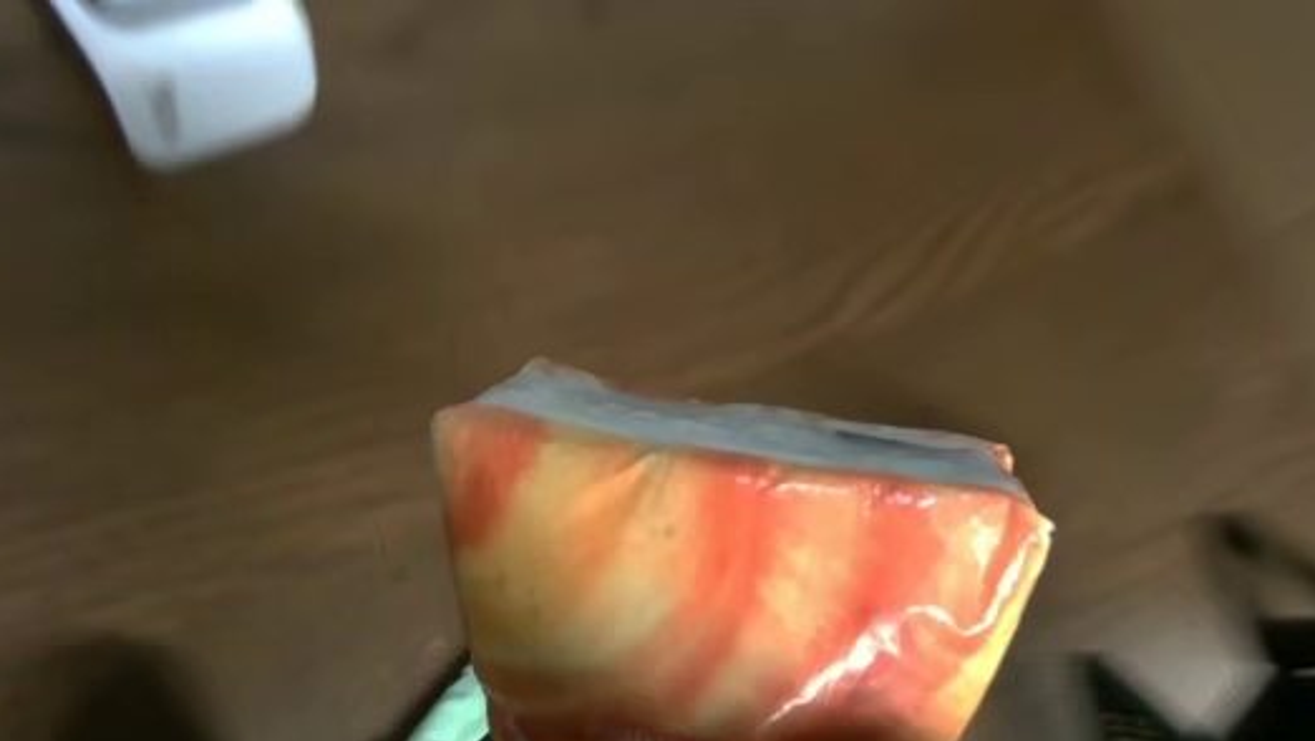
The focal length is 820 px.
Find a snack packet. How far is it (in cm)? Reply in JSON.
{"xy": [749, 568], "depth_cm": 6.9}
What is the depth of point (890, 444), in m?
0.079
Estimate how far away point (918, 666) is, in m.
0.070
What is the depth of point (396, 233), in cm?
40.4
